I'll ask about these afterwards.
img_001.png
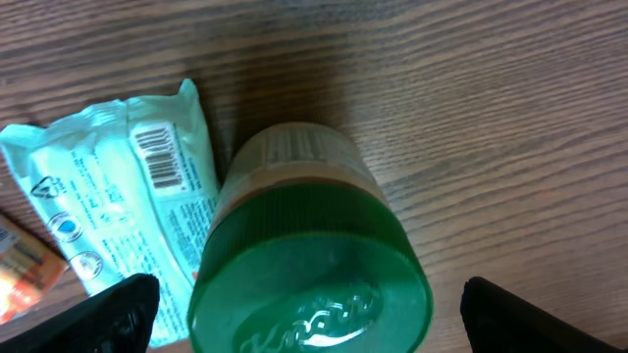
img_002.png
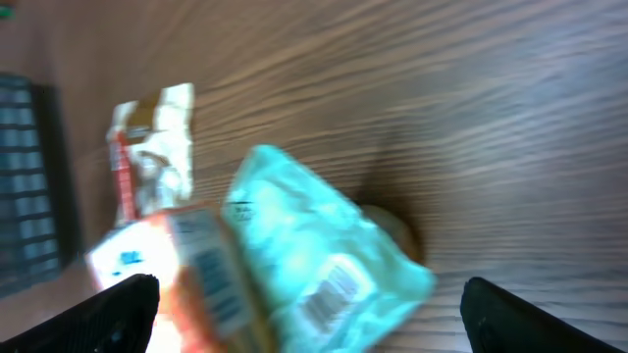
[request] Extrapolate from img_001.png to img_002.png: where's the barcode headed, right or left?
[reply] Right
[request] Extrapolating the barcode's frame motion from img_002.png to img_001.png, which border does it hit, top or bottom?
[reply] Top
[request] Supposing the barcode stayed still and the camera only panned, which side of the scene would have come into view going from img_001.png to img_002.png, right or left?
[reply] Left
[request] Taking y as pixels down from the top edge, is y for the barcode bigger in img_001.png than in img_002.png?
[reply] No
